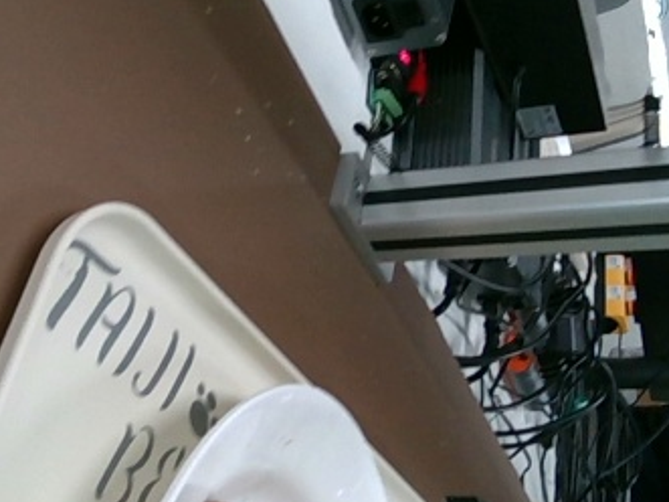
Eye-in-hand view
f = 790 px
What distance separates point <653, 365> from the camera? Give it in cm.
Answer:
101.7
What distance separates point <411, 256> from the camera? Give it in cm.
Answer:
45.7
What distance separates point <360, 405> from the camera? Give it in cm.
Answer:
45.2
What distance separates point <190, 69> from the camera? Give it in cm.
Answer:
30.9
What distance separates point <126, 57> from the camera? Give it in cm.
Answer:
27.0
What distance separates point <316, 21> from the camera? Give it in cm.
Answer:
43.6
